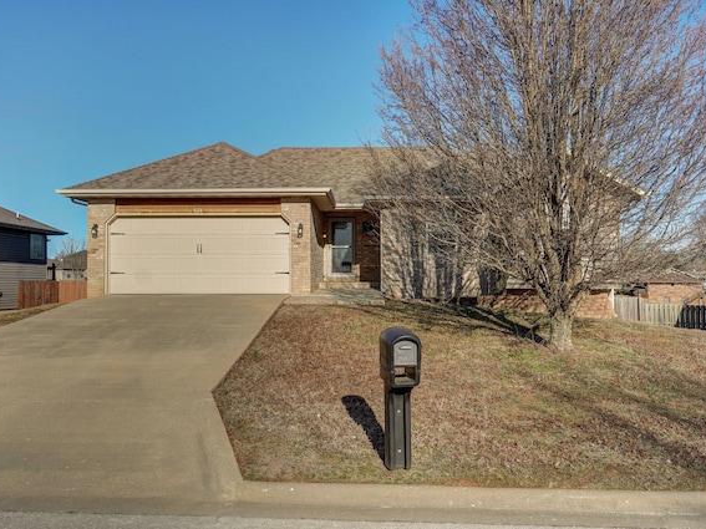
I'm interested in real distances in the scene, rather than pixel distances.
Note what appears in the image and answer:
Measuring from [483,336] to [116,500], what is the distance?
6.59 m

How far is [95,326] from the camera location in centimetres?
943

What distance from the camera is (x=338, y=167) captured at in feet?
57.2

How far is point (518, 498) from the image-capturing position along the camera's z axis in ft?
13.3

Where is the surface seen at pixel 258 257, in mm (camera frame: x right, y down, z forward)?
(-2354, -185, 12875)

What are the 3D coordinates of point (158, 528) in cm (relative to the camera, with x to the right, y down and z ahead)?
(-140, 191, 375)

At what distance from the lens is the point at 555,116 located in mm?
7385

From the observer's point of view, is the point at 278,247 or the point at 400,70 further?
the point at 278,247

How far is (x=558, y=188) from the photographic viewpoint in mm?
7539

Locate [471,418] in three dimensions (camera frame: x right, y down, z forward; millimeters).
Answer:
(1295, 1690, 5625)

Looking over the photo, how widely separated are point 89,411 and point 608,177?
7.27 meters

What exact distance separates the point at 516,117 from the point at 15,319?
9876 millimetres

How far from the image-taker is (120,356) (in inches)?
308

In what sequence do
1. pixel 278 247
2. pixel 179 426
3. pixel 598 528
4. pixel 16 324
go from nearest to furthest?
1. pixel 598 528
2. pixel 179 426
3. pixel 16 324
4. pixel 278 247

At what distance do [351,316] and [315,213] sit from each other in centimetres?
475

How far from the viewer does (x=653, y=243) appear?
7.28 m

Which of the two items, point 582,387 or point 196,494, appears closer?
point 196,494

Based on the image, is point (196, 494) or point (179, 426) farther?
point (179, 426)

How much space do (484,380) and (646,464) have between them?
2480mm

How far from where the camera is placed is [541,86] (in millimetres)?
7268

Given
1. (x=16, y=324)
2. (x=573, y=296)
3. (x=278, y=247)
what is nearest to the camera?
(x=573, y=296)

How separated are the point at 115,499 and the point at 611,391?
18.9ft

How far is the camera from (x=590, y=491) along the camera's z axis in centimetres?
410
